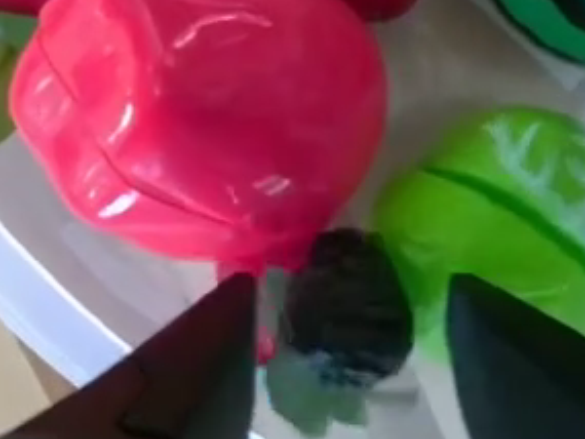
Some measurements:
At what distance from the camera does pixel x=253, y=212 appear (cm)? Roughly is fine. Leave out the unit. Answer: 10
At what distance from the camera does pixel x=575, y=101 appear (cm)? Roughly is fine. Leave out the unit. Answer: 16
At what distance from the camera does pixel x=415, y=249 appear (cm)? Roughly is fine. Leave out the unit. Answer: 12
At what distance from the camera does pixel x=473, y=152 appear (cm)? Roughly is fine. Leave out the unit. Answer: 12
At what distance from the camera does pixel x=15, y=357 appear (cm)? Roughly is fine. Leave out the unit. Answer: 17
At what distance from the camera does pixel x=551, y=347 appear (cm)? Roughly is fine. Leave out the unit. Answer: 8
